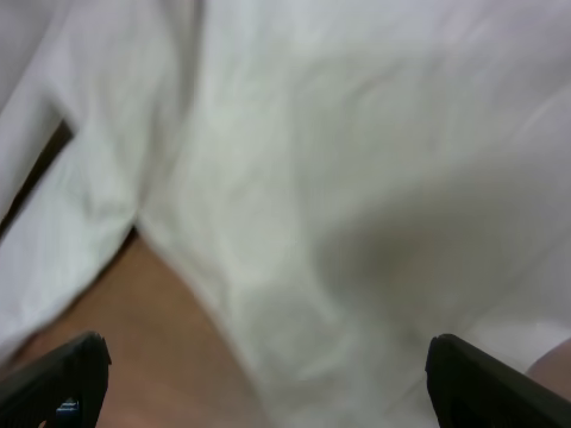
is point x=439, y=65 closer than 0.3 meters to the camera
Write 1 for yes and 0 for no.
1

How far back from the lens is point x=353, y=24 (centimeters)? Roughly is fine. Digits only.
17

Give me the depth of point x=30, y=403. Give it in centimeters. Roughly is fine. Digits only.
6

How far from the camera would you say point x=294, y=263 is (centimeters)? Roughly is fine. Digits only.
17

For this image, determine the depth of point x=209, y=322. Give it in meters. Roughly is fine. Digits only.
0.19

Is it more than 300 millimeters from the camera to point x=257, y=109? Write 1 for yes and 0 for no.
0

